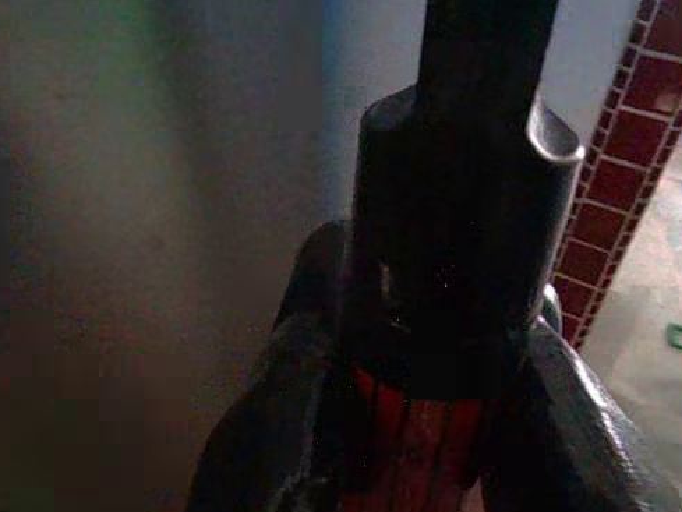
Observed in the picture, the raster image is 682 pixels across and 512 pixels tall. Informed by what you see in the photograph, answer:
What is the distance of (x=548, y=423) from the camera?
6.5 centimetres

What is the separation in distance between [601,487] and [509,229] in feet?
0.093

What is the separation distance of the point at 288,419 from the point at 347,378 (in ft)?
0.037

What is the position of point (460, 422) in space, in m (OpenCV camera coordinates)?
(0.015, 0.021, 0.071)

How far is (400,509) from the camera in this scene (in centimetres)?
8.0

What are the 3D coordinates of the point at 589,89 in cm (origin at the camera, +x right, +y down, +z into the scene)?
(21.7, -14.5, 49.4)

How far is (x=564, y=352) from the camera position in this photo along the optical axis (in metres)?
0.074

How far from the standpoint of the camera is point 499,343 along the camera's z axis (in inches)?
2.63

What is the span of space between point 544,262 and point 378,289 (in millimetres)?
19

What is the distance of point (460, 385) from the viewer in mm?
68

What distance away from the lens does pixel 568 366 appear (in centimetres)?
7.2

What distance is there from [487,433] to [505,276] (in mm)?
27

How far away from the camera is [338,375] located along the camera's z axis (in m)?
0.069

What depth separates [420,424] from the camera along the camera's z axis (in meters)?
0.071

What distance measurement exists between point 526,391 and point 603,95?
19.30 inches

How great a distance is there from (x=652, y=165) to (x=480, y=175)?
0.509 metres

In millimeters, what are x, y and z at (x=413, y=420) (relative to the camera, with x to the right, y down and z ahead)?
(9, 21, 71)

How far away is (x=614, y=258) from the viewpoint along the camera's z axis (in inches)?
22.09
